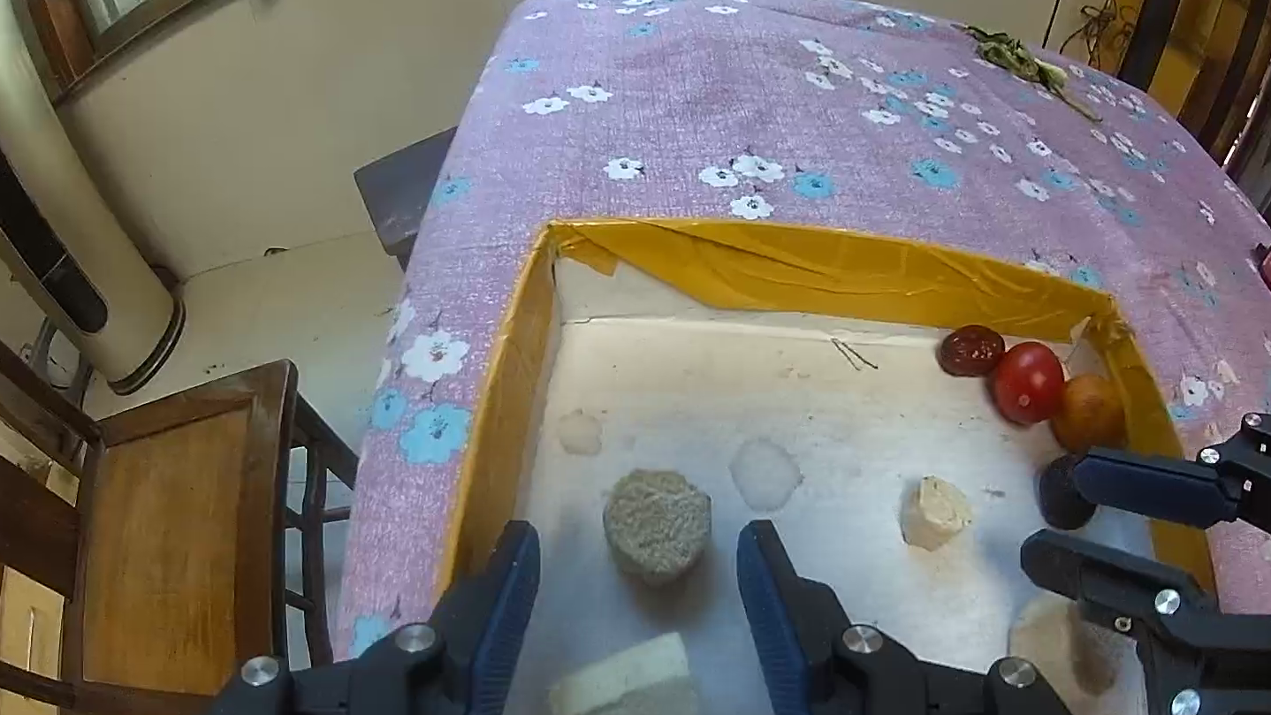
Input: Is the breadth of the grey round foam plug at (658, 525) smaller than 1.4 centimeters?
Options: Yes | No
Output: No
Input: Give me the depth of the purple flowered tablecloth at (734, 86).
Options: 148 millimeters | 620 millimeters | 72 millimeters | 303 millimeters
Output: 303 millimeters
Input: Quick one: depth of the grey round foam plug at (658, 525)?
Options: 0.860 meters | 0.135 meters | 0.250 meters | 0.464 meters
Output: 0.135 meters
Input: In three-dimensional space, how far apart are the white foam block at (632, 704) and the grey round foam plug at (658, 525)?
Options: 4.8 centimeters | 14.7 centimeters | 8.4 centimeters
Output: 4.8 centimeters
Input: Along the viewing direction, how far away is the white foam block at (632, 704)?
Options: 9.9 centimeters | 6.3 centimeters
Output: 9.9 centimeters
